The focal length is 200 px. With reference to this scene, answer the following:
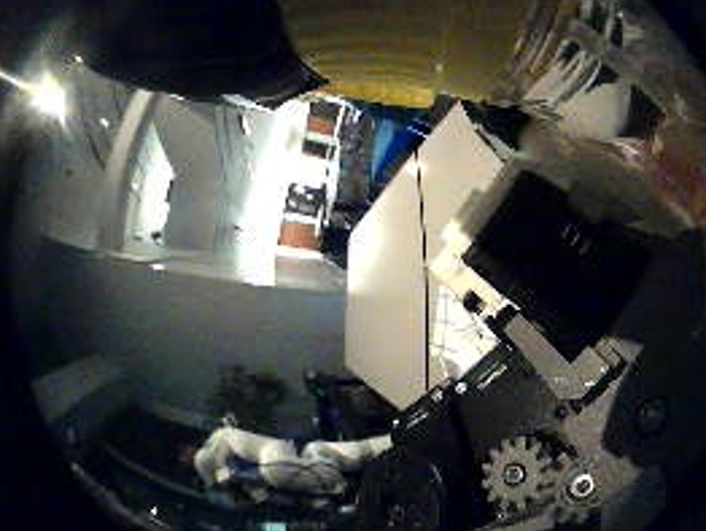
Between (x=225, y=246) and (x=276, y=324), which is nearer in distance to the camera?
(x=276, y=324)

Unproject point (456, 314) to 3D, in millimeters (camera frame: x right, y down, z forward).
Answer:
(207, 100, 375)

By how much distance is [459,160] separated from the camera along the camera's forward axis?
0.415 metres

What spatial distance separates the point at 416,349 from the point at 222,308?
2.213m

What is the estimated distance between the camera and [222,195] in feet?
12.464

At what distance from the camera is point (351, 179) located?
11.889 ft

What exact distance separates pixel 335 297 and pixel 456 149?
2.057 m

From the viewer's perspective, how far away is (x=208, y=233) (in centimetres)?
404.8

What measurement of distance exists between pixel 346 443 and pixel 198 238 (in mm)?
5058

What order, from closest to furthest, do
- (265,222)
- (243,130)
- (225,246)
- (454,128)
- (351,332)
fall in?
(454,128)
(351,332)
(243,130)
(225,246)
(265,222)

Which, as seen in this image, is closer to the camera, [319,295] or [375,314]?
[375,314]

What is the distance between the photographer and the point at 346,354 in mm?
1167

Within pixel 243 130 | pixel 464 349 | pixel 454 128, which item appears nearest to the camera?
pixel 464 349

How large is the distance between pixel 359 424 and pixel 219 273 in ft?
7.569

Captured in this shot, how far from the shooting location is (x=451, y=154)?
44.5 cm

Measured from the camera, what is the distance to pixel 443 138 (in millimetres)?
482

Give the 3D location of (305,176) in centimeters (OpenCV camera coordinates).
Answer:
(-135.3, -244.7, 540.0)

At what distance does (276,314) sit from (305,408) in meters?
1.270

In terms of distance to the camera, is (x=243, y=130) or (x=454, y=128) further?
(x=243, y=130)

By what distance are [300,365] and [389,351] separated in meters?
1.948

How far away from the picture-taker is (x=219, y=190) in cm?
373.1

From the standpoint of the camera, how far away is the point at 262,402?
2110 millimetres

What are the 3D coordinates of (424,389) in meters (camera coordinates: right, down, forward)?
(0.164, 0.303, 0.429)
